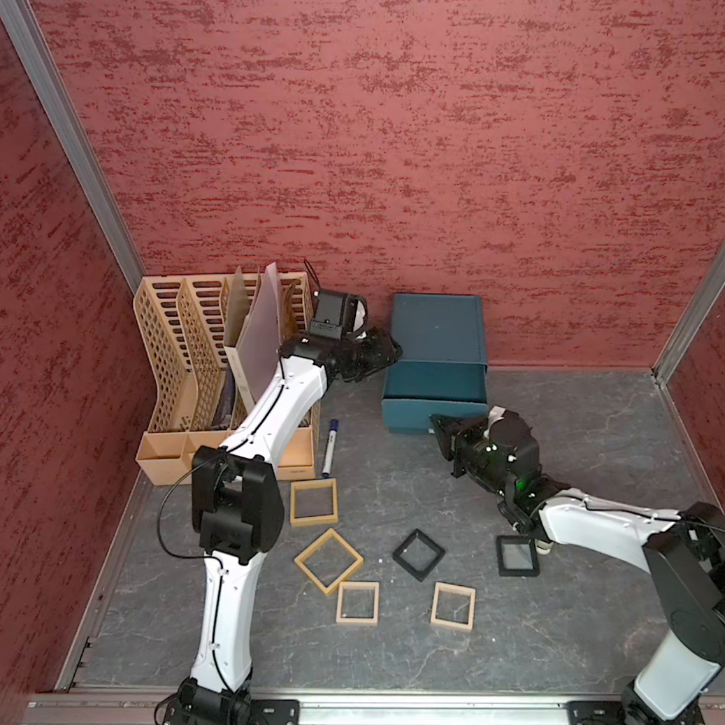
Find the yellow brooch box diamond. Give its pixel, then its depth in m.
(328, 559), 0.929 m
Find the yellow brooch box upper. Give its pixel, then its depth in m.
(311, 503), 1.005 m
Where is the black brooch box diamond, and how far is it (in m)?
(420, 575), 0.913 m
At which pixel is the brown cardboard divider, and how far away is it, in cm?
(237, 302), 96.9 cm
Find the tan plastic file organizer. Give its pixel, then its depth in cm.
(201, 398), 106.6 cm
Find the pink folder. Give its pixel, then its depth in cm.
(262, 330), 94.0 cm
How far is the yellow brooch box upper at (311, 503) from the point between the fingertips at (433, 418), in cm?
31.2
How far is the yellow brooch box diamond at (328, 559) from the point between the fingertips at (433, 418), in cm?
32.5
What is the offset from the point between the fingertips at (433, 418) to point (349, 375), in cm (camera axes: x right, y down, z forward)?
-14.9, -7.7, 0.7
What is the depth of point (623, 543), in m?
0.558
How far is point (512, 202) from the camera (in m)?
0.942
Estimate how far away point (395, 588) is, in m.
0.897
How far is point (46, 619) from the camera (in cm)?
80.8
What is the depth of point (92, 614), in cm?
91.2
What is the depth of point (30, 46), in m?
0.736
